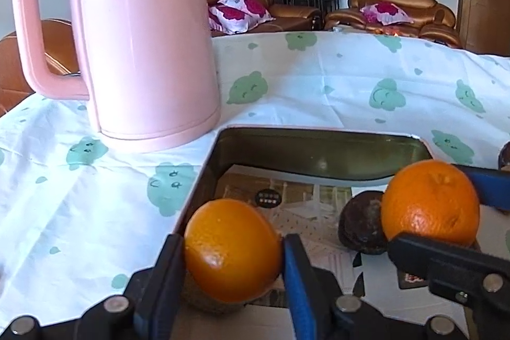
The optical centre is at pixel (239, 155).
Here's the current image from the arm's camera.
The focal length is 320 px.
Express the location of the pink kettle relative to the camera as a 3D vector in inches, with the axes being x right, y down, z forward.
(-2.9, -2.7, 10.4)
